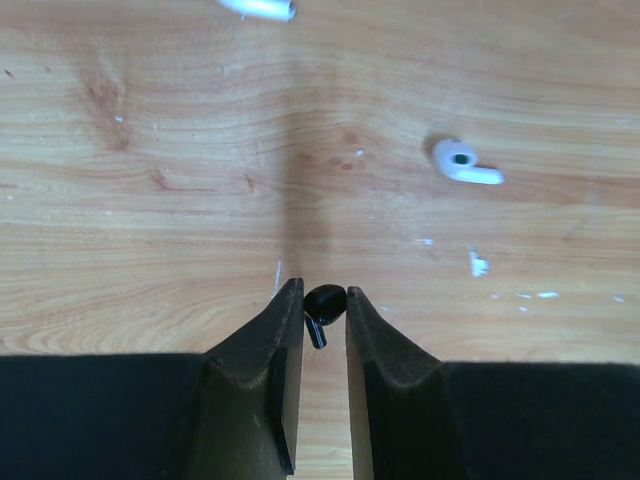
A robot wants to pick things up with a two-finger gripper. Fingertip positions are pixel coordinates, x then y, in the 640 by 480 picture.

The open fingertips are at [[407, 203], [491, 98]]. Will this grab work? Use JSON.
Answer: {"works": true}

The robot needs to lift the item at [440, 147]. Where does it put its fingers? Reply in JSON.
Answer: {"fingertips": [[448, 98], [462, 220]]}

